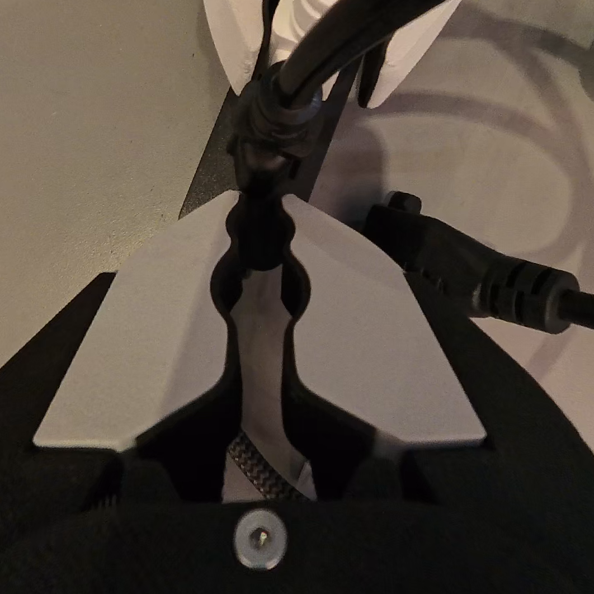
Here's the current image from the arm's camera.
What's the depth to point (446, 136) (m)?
0.174 m
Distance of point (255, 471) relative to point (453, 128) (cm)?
15.0 cm
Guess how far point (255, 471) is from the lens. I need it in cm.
17.5 cm
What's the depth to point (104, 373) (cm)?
7.5 cm
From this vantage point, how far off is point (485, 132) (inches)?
6.9 in
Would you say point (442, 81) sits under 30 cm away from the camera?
Yes
